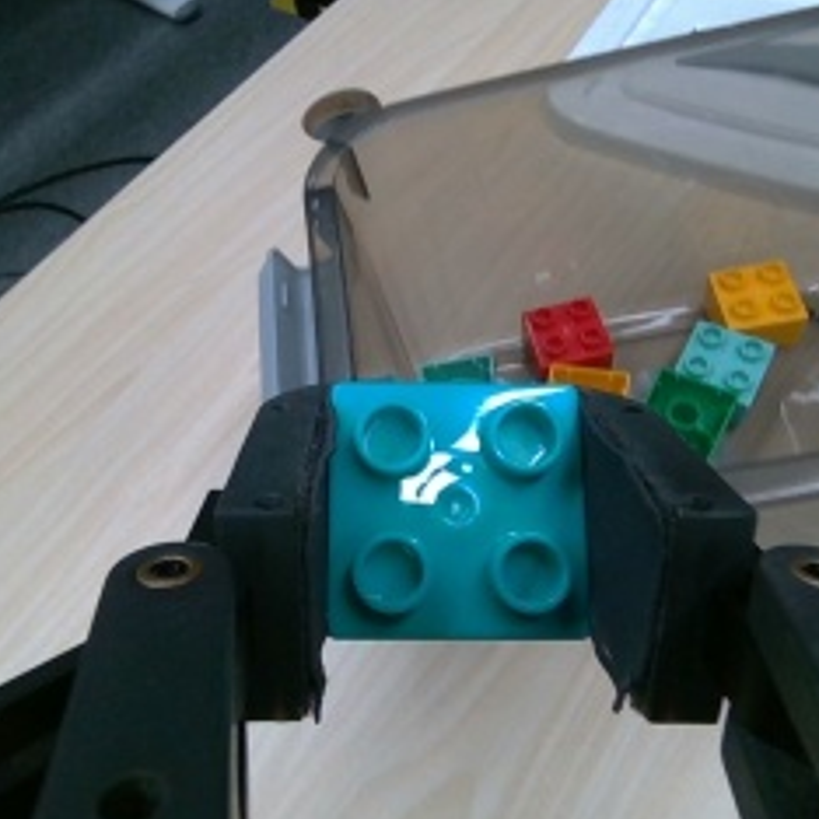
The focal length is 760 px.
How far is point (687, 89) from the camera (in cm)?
26.4
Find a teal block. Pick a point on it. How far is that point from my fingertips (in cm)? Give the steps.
Where the fingertips would meet: pixel (449, 464), depth: about 11.4 cm
Teal block: pixel (453, 463), depth: about 9.9 cm
Ahead = object depth - fingertip depth = 9.9 - 11.4 = -1.5 cm
Right of the fingertips: about -0.1 cm
Down from the fingertips: about -0.1 cm
Distance = sqrt(ahead^2 + right^2 + down^2) = sqrt((-1.5)^2 + (-0.1)^2 + (-0.1)^2) = 1.5 cm
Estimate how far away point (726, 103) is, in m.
0.268
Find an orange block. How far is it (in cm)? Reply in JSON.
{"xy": [754, 299], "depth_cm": 32.0}
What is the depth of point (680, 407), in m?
0.300
